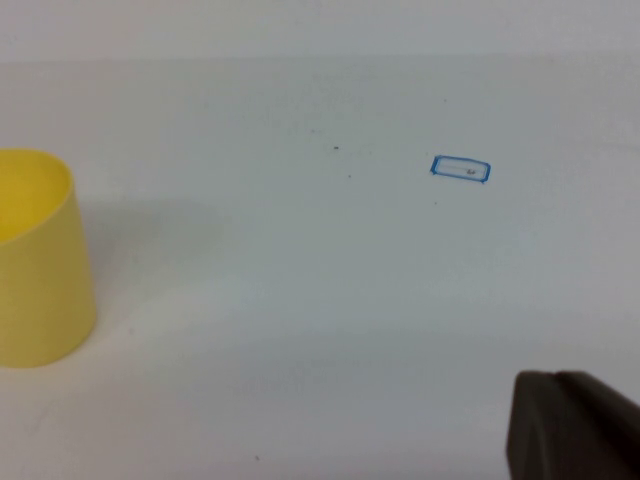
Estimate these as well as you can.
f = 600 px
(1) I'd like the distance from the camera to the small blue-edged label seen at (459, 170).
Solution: Measured from the camera, the small blue-edged label seen at (459, 170) is 15.4 in away.
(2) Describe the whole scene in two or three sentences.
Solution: A mostly bare white surface has a yellow, cup-like container at the left edge, cut off by the frame. Toward the upper right is a small blue four-sided outline with a pale middle, and a few dark specks are scattered about. A dark shape, probably part of the gripper, pokes into the lower right corner.
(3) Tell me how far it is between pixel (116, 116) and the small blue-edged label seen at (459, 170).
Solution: Measured in 3D, the distance from pixel (116, 116) to the small blue-edged label seen at (459, 170) is 10.1 in.
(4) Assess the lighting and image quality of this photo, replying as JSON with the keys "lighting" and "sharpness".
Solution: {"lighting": "soft and fairly even, with faint shadows", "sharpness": "somewhat soft and low in detail"}
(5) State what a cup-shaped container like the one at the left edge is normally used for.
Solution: It is normally used for holding drinks or small items.
